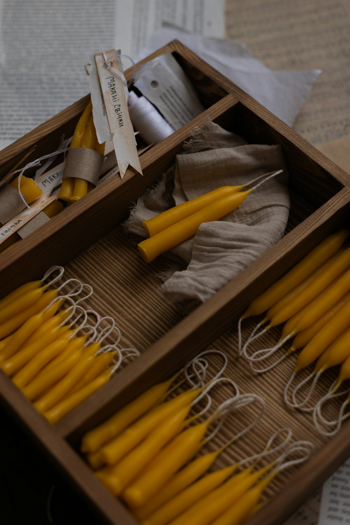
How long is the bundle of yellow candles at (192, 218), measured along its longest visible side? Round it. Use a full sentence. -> Tip to tip, the bundle of yellow candles at (192, 218) measures about 13 centimeters.
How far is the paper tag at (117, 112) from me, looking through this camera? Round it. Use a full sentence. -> From the lens, the paper tag at (117, 112) is about 59 centimeters away.
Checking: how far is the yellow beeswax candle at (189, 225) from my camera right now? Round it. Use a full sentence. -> The distance from the camera to the yellow beeswax candle at (189, 225) is 58 centimeters.
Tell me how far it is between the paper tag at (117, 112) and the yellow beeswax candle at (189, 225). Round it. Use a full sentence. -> The direct distance between the paper tag at (117, 112) and the yellow beeswax candle at (189, 225) works out to 11 centimeters.
